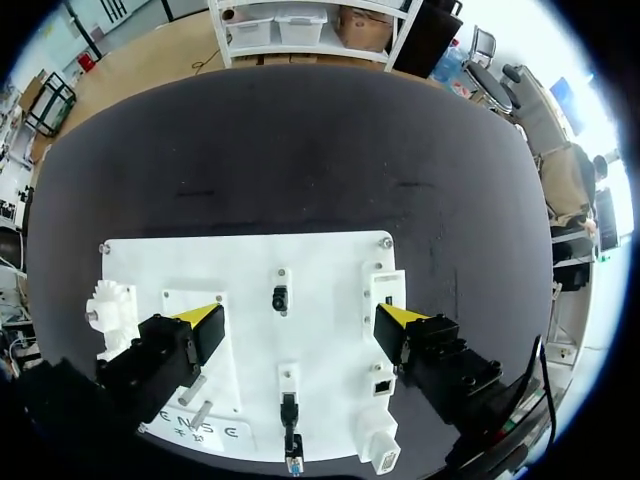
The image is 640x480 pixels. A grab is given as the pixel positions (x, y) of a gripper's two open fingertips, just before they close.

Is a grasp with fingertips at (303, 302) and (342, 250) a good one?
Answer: No

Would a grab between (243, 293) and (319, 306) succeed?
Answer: Yes

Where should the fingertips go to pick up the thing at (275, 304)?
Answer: [[260, 292], [302, 296]]

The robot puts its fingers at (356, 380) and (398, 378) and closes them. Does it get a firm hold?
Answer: Yes

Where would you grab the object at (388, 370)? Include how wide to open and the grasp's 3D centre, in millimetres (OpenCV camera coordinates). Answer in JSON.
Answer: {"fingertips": [[354, 378], [400, 376]], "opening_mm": 46, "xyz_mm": [61, 127, 146]}

